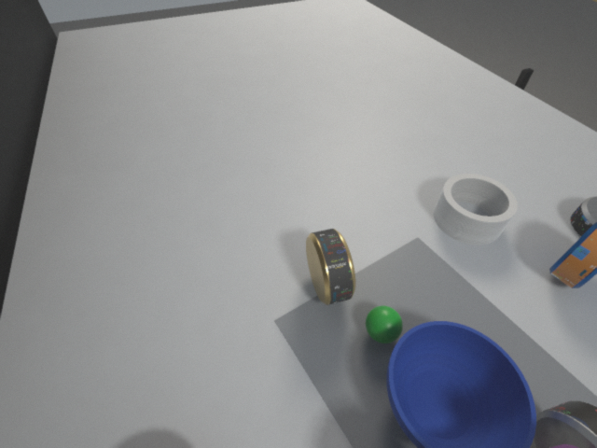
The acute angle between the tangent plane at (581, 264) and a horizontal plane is 69 degrees.
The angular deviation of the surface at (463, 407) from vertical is 90 degrees.
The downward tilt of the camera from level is 49 degrees.
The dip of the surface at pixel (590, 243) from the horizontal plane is 36 degrees.
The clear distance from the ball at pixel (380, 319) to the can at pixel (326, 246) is 1.0 inches.
